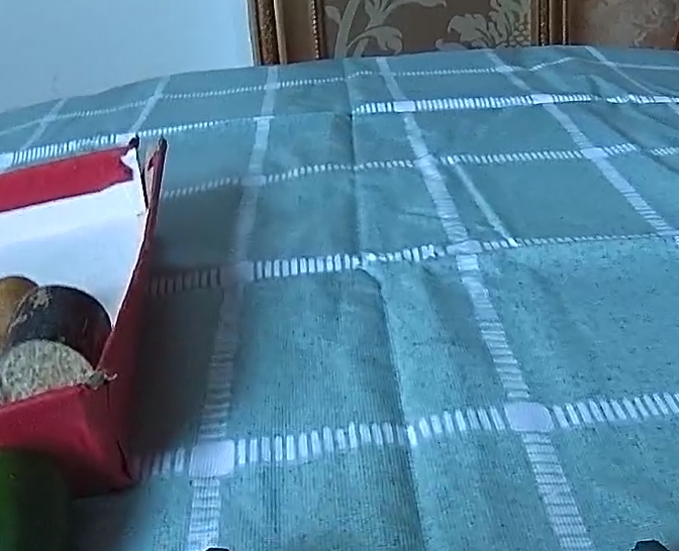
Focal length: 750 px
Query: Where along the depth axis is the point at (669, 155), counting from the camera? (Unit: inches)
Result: Estimated at 15.0 in.
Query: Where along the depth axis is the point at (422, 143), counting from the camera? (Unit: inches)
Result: Estimated at 16.4 in.
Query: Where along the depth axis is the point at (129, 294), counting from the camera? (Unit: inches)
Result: Estimated at 8.7 in.
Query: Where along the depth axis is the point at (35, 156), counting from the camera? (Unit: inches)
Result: Estimated at 18.7 in.
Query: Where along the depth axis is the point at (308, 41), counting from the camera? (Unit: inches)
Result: Estimated at 33.4 in.
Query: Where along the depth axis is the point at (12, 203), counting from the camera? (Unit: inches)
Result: Estimated at 13.4 in.
